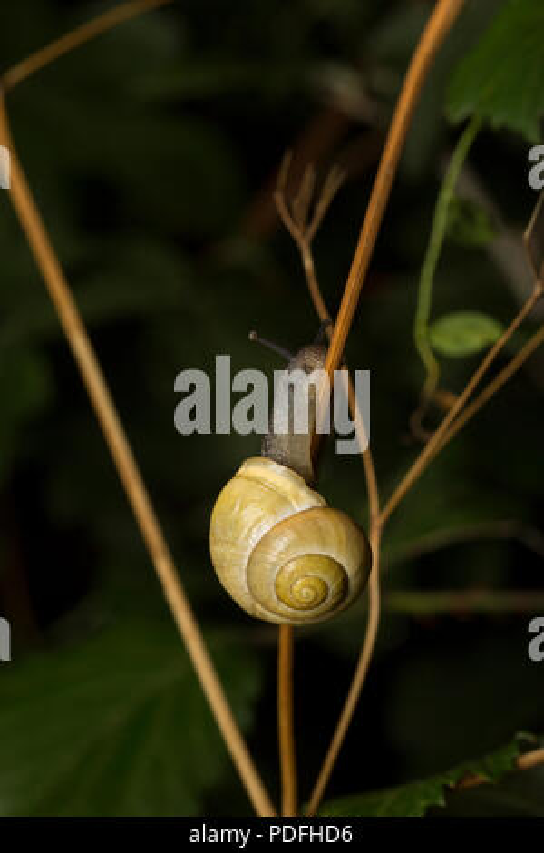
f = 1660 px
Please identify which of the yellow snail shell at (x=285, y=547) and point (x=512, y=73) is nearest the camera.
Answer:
The yellow snail shell at (x=285, y=547)
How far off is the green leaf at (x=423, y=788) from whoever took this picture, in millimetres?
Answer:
216 millimetres
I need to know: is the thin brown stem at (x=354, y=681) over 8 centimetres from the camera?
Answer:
Yes
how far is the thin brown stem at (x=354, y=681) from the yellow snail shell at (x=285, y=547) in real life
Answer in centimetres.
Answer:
2.2 centimetres
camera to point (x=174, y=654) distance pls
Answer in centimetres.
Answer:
29.6 centimetres
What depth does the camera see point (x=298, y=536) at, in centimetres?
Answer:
19.0 centimetres
